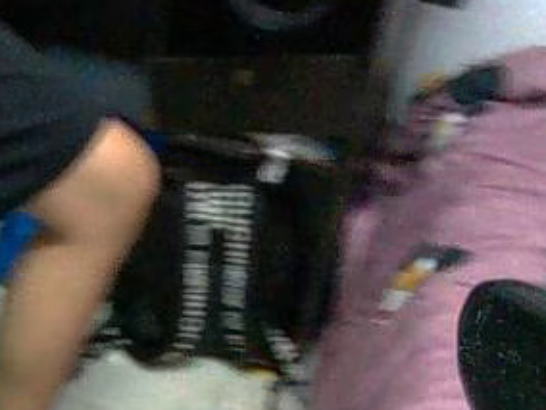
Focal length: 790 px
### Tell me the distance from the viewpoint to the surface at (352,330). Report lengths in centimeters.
Roughly 105.4 cm from the viewpoint.

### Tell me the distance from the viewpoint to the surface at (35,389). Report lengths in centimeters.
Roughly 84.9 cm from the viewpoint.

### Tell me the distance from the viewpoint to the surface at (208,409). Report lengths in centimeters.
Roughly 118.6 cm from the viewpoint.

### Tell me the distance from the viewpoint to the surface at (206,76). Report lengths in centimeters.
Roughly 106.7 cm from the viewpoint.

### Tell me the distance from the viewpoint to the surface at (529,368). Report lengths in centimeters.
Roughly 8.9 cm from the viewpoint.

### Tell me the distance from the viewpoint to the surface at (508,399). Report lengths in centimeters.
Roughly 9.5 cm from the viewpoint.

